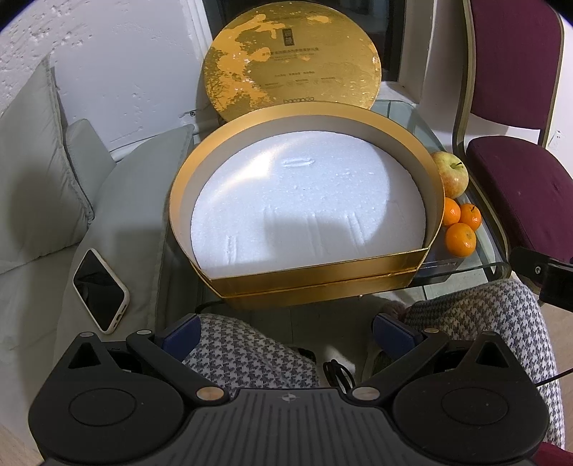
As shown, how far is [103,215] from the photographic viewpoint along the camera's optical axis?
44.2cm

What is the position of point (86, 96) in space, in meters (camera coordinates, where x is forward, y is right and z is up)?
(0.436, -0.507, 0.382)

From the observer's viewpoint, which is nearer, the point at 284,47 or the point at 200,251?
the point at 200,251

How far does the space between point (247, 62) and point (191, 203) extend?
32.4 cm

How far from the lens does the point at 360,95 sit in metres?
0.455

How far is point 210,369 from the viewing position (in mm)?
234

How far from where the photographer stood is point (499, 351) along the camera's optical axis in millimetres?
66

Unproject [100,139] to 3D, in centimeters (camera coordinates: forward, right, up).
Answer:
(55.3, -51.9, 30.2)

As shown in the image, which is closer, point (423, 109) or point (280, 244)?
point (280, 244)

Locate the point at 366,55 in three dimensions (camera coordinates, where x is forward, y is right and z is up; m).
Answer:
(0.434, 0.161, 0.407)

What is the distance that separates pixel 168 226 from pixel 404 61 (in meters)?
0.710

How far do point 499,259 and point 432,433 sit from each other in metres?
0.446

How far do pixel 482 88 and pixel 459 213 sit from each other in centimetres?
37.0

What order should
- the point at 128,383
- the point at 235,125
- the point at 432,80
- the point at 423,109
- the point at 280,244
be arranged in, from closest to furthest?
the point at 128,383, the point at 280,244, the point at 235,125, the point at 432,80, the point at 423,109

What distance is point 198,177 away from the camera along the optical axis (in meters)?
0.410

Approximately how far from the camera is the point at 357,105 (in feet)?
1.509

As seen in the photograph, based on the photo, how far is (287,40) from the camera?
1.427 feet

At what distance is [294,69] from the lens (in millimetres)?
450

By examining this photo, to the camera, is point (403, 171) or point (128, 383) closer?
point (128, 383)

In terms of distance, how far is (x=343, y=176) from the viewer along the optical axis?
406mm

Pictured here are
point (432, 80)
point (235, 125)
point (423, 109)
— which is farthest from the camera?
point (423, 109)

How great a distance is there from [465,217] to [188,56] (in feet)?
2.003

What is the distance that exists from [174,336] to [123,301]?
296 mm
